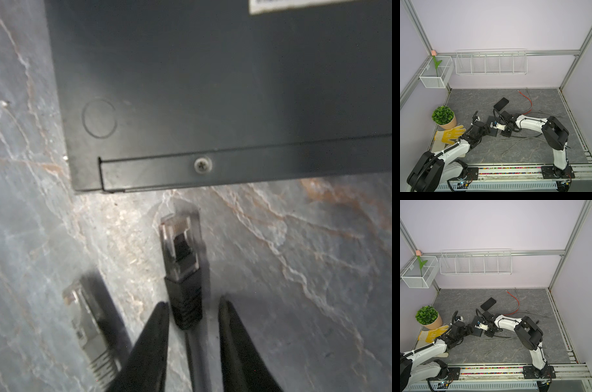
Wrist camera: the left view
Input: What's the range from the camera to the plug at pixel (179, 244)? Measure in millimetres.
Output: 86 mm
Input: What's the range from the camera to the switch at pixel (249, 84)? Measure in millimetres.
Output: 61 mm
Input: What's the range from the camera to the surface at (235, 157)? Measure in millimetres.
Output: 65 mm
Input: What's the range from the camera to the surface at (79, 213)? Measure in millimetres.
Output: 98 mm
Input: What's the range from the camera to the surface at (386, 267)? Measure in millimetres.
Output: 91 mm
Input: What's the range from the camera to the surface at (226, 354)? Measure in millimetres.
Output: 70 mm
